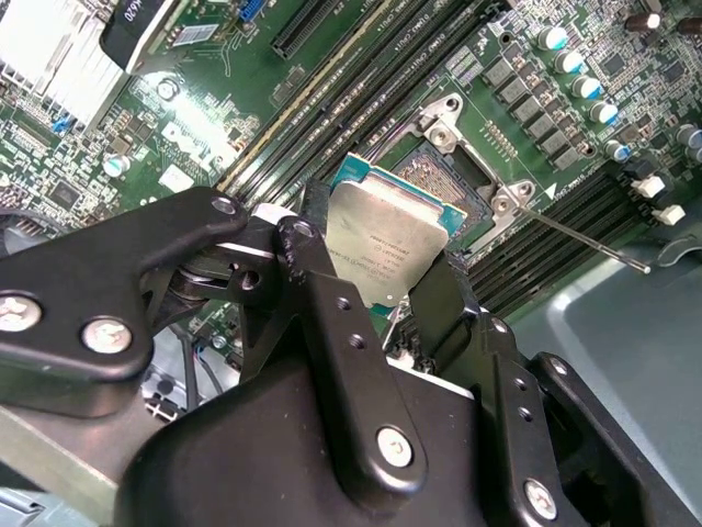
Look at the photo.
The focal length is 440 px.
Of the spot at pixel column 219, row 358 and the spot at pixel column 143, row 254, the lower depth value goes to the spot at pixel column 143, row 254.
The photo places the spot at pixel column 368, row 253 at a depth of 14.6 centimetres.
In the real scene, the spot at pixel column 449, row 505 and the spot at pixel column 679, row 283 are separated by 18.9 centimetres, point to point.
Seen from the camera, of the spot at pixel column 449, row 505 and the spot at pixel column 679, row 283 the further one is the spot at pixel column 679, row 283.
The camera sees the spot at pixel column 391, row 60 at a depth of 18.0 centimetres.
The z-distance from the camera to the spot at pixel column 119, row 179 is 20.8 centimetres.
